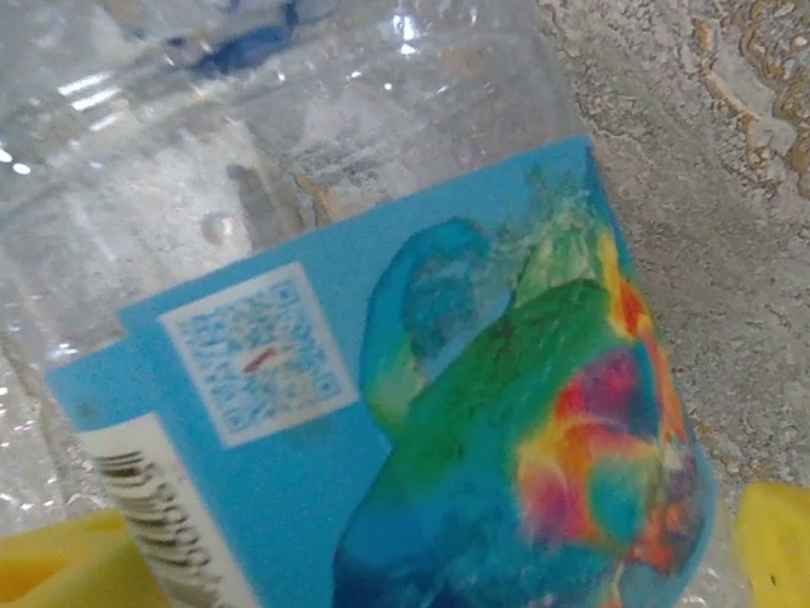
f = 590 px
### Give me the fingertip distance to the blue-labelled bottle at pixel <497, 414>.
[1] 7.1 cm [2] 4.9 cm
[2] 4.9 cm

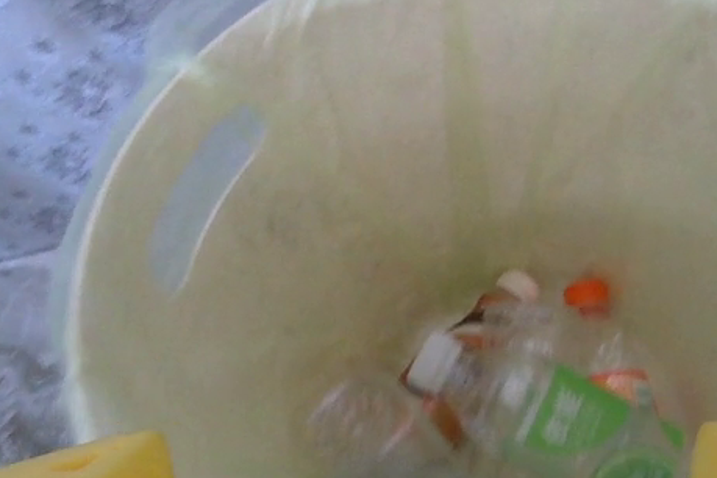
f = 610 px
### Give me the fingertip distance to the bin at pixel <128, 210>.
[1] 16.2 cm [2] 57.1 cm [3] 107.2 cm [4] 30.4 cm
[1] 16.2 cm

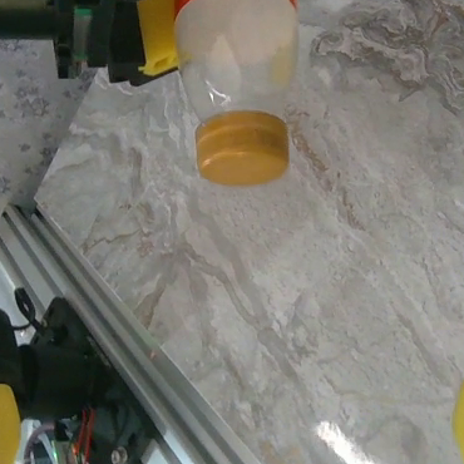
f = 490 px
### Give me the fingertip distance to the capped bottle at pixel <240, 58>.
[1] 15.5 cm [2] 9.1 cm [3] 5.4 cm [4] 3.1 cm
[1] 15.5 cm

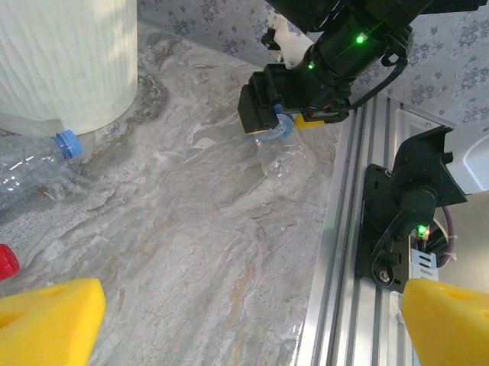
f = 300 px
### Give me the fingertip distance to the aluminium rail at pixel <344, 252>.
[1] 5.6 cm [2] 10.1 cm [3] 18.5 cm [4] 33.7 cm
[4] 33.7 cm

